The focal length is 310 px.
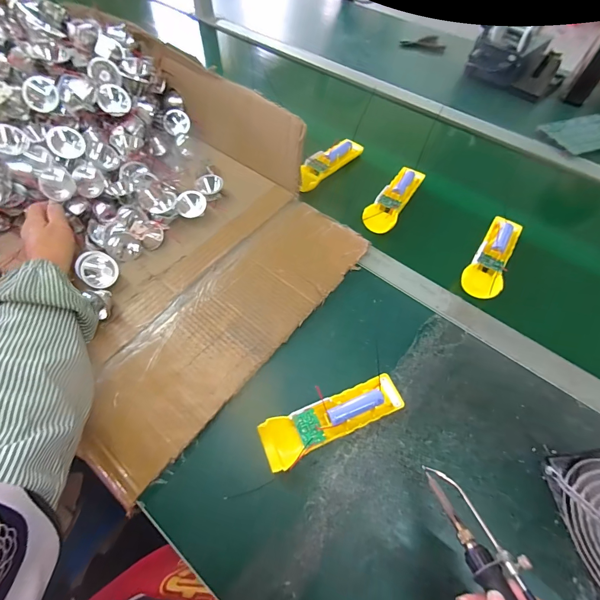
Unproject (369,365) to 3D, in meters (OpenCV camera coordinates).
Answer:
(0.087, 0.082, 0.394)

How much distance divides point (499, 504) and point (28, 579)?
0.40m

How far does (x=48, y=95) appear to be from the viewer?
449mm

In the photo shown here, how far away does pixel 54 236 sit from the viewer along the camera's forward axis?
0.39 m

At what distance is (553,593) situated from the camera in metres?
0.29

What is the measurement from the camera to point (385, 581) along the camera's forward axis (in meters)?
0.29

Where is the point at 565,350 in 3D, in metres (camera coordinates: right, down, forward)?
(0.895, 0.172, 1.063)

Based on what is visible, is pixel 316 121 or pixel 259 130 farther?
pixel 316 121

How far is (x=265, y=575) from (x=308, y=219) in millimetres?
443

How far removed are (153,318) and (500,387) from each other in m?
0.45

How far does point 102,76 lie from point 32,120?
0.405 feet

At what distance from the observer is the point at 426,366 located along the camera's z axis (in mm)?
396

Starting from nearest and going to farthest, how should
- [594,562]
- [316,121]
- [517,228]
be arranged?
[594,562]
[517,228]
[316,121]

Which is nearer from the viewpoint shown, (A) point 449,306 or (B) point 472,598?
(B) point 472,598

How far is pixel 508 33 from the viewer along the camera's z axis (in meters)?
0.69

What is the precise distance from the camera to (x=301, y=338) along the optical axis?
1.350 ft

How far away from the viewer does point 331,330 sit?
0.42 m

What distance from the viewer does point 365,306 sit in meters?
0.44

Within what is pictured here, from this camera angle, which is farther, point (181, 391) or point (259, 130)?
point (259, 130)

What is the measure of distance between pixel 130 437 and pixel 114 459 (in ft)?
0.08

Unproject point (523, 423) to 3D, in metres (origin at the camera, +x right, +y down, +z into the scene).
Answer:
(0.258, 0.142, 0.364)

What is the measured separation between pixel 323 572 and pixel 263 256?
37.3cm

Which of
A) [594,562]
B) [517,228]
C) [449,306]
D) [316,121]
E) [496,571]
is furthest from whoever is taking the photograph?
[316,121]
